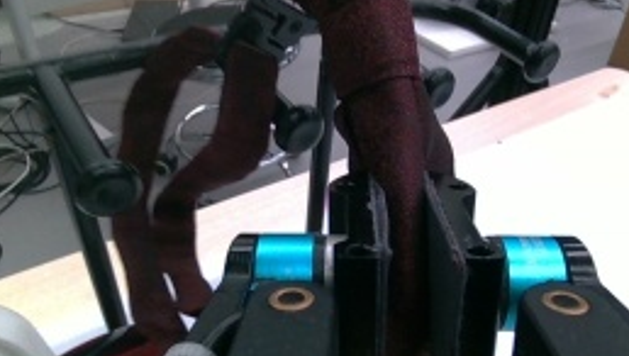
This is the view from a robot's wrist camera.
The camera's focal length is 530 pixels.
depth of the spot at pixel (374, 352) - 8.0 cm
Euclidean distance the spot at pixel (354, 54) to the spot at pixel (354, 206) - 2.6 cm
the spot at pixel (464, 162) behind the spot at pixel (354, 54) (depth) - 35.1 cm
